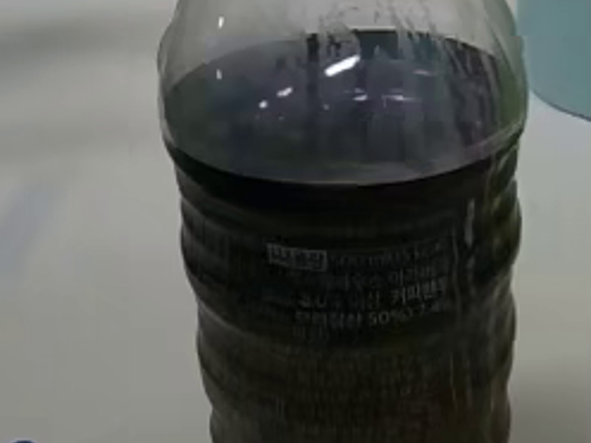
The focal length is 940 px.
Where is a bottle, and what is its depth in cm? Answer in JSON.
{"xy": [341, 122], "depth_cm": 14.9}
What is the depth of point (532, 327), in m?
0.307
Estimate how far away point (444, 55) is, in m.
0.154
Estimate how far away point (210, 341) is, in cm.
18.3
